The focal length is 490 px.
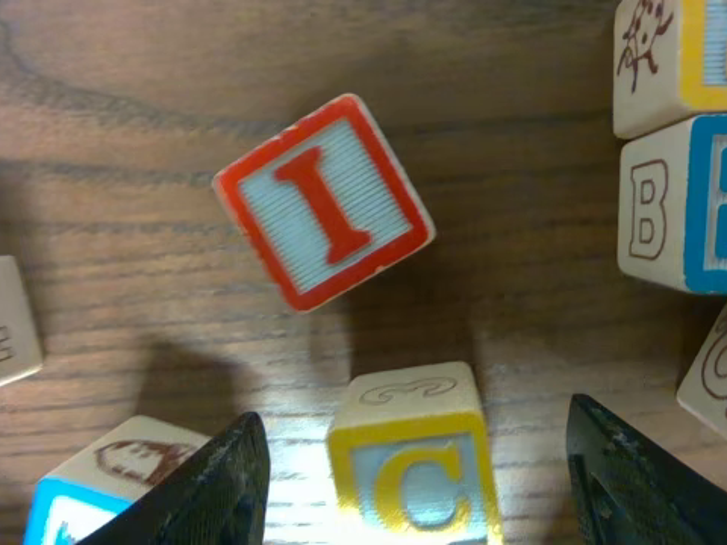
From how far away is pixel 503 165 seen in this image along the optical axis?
0.110m

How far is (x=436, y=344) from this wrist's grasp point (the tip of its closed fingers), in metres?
0.029

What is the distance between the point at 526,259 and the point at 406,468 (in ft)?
0.177

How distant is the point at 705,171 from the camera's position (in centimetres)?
7.7

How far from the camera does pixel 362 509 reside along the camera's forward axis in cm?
9.0

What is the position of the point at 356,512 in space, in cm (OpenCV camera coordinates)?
(-0.1, 4.4, 9.0)

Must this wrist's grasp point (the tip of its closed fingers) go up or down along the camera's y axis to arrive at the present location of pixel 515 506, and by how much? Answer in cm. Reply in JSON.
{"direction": "down", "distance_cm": 2.3}

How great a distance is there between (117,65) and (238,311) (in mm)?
65

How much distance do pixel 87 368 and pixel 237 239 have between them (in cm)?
5.1

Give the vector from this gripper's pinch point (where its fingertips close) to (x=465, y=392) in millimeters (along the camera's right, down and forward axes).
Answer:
(13, -11, 0)

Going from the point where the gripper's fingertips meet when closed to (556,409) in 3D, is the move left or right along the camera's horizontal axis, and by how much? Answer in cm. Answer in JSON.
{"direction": "right", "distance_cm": 3.9}

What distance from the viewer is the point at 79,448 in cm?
13.1

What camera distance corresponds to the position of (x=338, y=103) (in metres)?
0.084

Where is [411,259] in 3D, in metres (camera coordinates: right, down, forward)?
(0.011, -0.003, 0.115)

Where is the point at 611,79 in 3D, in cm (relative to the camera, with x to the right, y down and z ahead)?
(5.6, -4.3, 10.5)

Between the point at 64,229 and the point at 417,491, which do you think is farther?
the point at 64,229

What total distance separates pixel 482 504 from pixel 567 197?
0.222 ft

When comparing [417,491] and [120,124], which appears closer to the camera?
[417,491]

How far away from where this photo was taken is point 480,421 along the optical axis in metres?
0.086

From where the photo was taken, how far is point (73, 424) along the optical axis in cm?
13.1

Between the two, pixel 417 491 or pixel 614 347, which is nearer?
pixel 417 491

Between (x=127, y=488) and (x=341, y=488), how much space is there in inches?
1.72

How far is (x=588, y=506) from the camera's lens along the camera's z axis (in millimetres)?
85

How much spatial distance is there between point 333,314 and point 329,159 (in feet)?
0.147

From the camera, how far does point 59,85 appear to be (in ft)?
0.402
